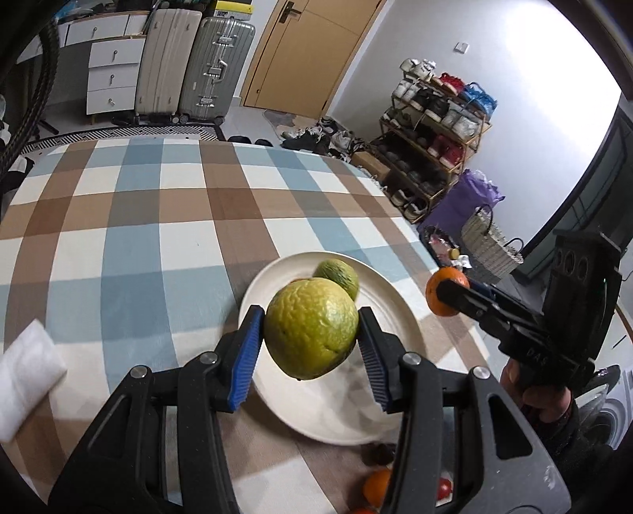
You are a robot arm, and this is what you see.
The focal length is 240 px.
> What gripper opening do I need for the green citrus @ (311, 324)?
About 4.7 cm across.
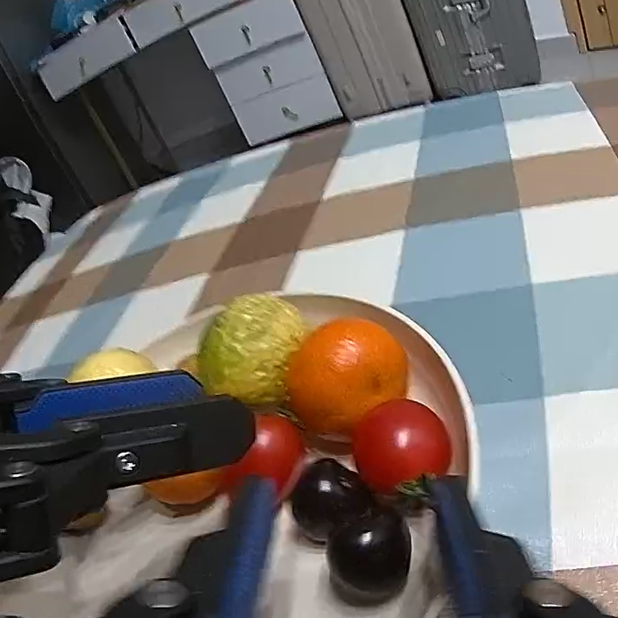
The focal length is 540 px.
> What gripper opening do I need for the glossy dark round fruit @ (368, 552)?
About 2.2 cm across.
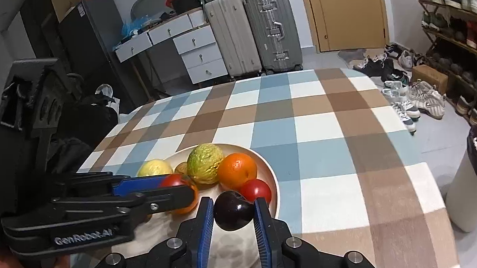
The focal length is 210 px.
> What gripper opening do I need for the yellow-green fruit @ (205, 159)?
About 3.5 cm across.
